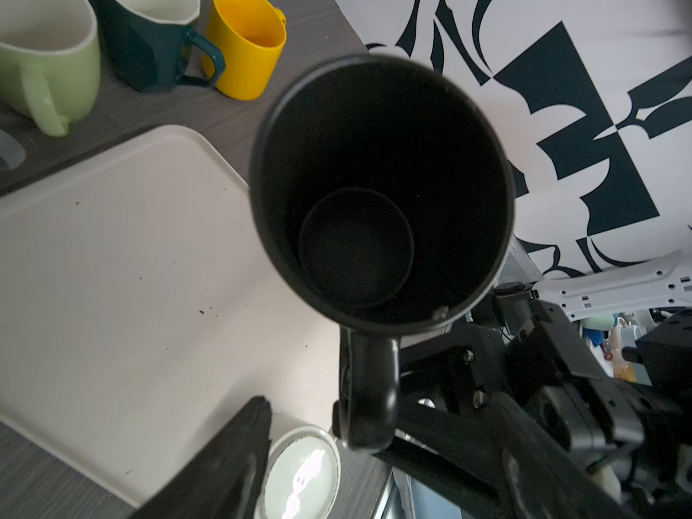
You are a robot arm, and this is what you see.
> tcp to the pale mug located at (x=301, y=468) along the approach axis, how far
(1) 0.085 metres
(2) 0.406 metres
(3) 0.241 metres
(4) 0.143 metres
1
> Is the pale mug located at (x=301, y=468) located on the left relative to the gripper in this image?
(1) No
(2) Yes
2
